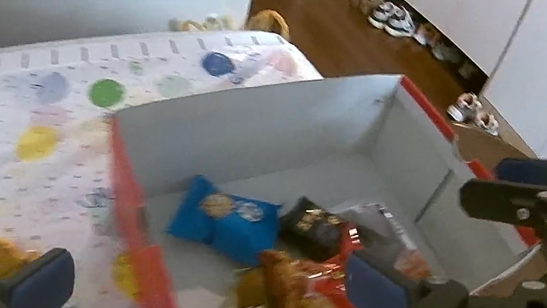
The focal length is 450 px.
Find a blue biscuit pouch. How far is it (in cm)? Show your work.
Location: (239, 227)
Edges: (182, 202), (274, 240)
Size in the image = √((274 - 182)² + (240 - 202)²) = 100 px
Actual size ≈ 7.9 cm
Depth = focal length × actual size / size in the image = 450 × 7.9 / 100 = 35.5 cm
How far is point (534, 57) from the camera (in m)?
1.442
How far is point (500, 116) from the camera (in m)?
1.677
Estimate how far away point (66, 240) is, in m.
0.344
